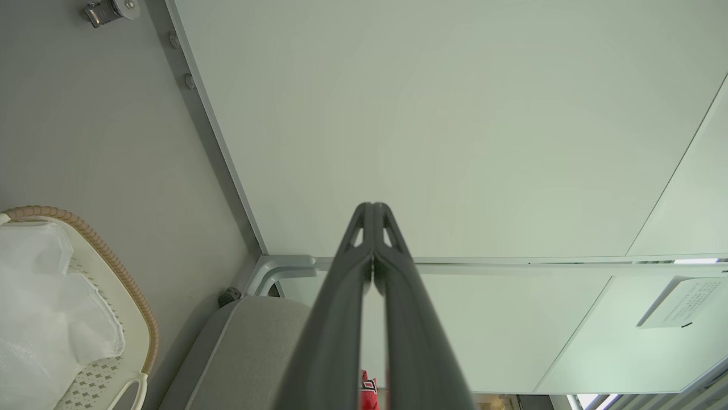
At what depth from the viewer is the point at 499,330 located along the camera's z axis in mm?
1053

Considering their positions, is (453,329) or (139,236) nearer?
(139,236)

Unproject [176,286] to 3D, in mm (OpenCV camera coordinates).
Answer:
(-443, 214, 638)

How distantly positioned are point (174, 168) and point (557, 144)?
0.888m

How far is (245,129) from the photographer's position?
2.242ft

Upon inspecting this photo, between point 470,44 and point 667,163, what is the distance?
566 mm

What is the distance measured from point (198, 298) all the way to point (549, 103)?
954 millimetres

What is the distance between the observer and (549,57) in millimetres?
528

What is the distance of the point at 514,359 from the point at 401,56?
4.236ft

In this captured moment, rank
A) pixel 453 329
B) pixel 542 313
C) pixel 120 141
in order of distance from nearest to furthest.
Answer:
pixel 120 141 < pixel 542 313 < pixel 453 329

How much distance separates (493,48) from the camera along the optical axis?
53.3 centimetres

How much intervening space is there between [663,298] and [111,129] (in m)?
1.584

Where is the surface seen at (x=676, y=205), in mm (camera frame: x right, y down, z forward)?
(814, 26, 686)

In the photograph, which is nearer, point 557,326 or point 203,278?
point 203,278

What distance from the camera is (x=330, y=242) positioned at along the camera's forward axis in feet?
2.924

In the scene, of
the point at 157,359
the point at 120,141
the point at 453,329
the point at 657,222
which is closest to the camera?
the point at 120,141

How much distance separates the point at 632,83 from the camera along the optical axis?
53.6 centimetres

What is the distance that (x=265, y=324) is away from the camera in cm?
64.8

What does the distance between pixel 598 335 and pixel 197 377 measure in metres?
1.332

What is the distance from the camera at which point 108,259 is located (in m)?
0.348

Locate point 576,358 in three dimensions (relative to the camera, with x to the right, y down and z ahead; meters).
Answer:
(0.892, 0.687, 1.127)

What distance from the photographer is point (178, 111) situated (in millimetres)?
652

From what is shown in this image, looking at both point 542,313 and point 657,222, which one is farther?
point 542,313
